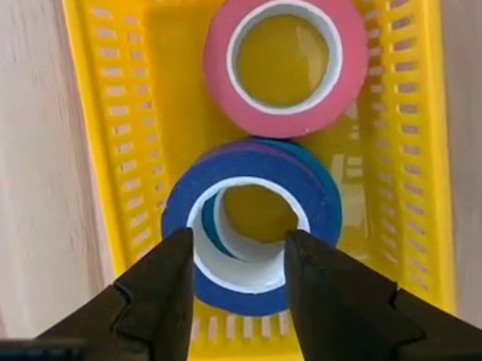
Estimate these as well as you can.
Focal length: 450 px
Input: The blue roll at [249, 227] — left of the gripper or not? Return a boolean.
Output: false
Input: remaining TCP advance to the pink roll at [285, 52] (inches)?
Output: Estimated 3.9 in.
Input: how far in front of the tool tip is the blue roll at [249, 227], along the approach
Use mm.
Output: 85 mm in the pointing direction.
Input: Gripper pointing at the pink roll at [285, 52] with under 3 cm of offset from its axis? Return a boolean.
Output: false
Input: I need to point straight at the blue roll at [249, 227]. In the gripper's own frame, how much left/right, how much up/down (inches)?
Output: In the gripper's frame, pointing the fingers straight at the blue roll at [249, 227] calls for a shift of 0.4 in to the right and 1.3 in down.
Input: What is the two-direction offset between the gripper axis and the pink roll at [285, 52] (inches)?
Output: It's 1.0 in to the right and 1.6 in up in the gripper's frame.
